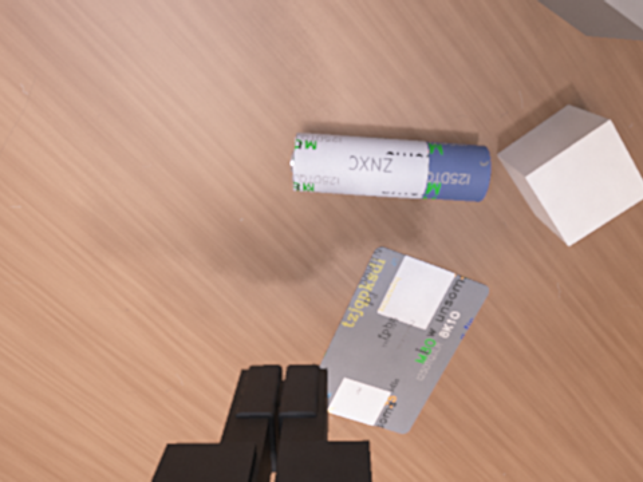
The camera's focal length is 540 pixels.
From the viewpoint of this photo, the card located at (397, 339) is 9 inches away.
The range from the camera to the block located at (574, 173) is 7 inches.
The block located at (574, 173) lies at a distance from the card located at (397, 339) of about 4 inches.
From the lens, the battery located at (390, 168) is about 7 inches away.
